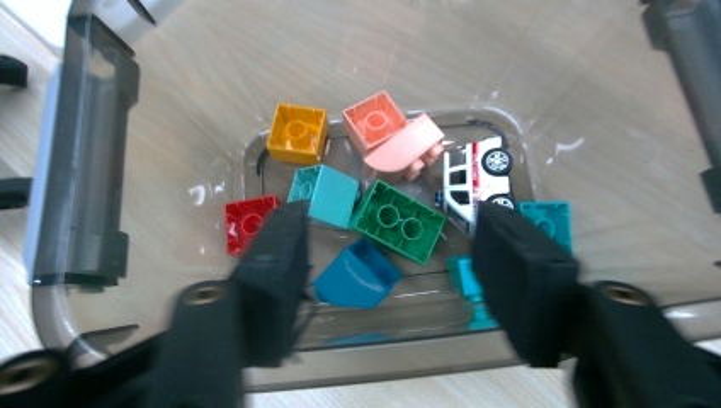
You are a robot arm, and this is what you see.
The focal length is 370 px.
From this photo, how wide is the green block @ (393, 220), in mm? 30 mm.
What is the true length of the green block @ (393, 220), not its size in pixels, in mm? 49 mm.
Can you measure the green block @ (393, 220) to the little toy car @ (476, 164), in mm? 57 mm.
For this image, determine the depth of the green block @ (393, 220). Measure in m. 0.211 m.
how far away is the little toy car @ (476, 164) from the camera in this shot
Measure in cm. 20.9 cm.
